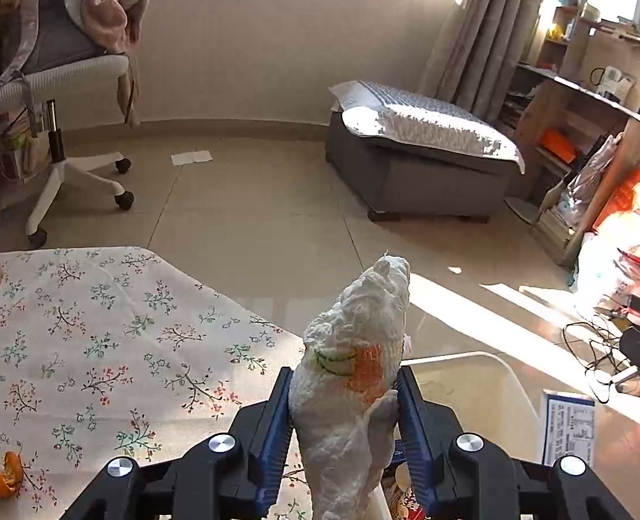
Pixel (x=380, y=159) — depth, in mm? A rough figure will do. 1050 mm
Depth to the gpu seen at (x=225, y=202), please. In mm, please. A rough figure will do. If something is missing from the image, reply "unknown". unknown
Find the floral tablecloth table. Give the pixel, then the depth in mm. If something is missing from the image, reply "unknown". (x=88, y=348), 316 mm
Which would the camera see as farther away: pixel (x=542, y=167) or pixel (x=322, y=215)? Pixel (x=542, y=167)
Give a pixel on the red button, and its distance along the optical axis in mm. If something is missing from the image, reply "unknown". unknown
